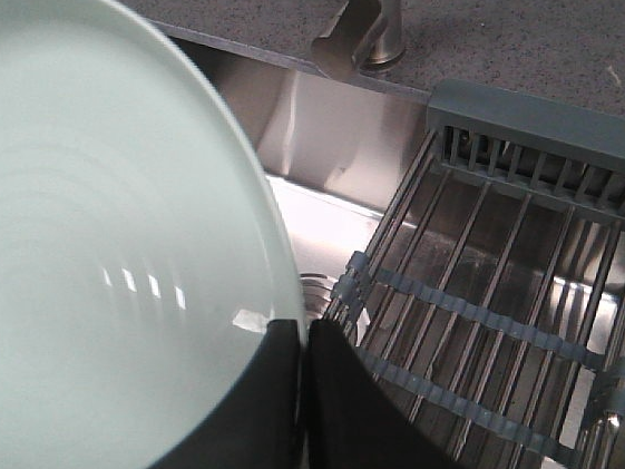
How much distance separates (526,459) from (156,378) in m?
0.315

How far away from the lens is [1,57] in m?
0.157

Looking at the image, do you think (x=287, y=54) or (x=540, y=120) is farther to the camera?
(x=287, y=54)

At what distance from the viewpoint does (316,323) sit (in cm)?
11.3

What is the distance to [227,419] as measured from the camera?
78 mm

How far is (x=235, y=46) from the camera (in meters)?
0.522

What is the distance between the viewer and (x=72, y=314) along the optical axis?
0.157 metres

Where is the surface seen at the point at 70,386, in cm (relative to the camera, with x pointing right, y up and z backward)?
(-6.8, -4.2, -15.5)

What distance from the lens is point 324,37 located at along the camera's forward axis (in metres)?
0.408

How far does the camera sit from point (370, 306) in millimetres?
449

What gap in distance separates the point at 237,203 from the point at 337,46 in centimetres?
29.9

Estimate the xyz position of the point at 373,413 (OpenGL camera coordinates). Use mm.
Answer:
(9, -26, -81)

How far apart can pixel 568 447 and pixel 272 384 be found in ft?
1.159

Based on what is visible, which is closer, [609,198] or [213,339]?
[213,339]

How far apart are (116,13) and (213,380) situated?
0.305ft

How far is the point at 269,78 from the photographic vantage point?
20.98 inches

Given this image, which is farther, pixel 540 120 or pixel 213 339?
pixel 540 120

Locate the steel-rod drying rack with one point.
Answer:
(496,308)
